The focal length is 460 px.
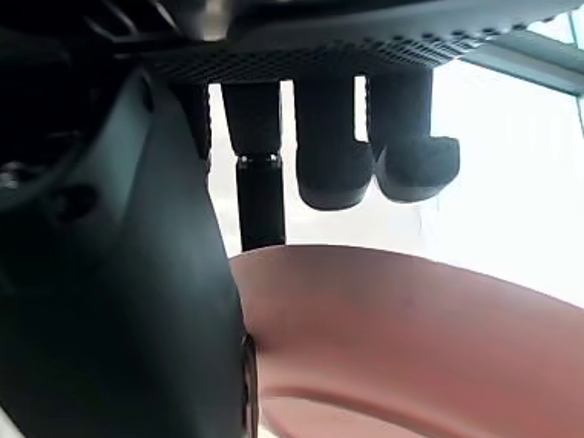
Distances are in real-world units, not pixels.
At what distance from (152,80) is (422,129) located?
6.9 centimetres

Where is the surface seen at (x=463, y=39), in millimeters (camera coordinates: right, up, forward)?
(27, 28, 71)

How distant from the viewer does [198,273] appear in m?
0.068

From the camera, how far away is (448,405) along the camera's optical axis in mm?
87

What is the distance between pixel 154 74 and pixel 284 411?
5.35 inches

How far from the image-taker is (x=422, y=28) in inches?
2.59

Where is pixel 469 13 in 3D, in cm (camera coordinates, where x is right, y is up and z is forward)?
(2.4, 2.8, 6.0)

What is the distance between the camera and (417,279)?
92 millimetres

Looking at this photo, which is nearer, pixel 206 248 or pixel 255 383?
pixel 206 248

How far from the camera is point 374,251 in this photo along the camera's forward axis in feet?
0.317

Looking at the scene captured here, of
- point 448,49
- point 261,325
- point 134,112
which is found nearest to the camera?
point 134,112

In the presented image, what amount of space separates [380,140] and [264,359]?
0.057 metres

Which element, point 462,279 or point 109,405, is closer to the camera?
point 109,405

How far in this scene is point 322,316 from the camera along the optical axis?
96 millimetres

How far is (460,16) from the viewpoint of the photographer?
62mm

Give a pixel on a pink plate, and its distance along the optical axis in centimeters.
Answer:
[497,408], 8.5 centimeters

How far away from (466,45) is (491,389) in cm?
6.1

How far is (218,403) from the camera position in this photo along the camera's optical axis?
75 mm
